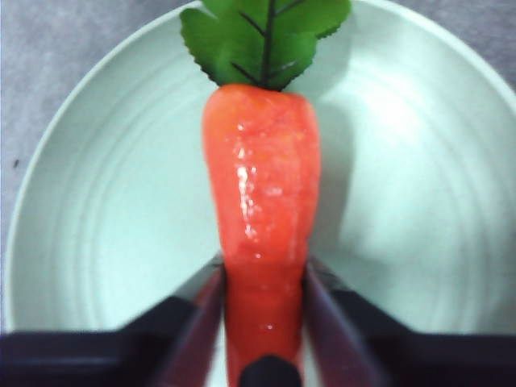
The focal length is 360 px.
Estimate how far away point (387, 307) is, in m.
0.131
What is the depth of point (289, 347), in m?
0.113
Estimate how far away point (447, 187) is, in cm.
13.0
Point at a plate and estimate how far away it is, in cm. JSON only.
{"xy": [114, 225], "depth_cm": 17.6}
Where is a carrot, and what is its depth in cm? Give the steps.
Position in the image: (260, 133)
Edge pixels: (220, 236), (311, 226)
Size in the image = √((311 - 220)² + (236 - 226)²) = 92 px
Actual size ≈ 3.0 cm
Distance from the camera = focal length · actual size / size in the image = 360 · 3.0 / 92 = 11.7 cm
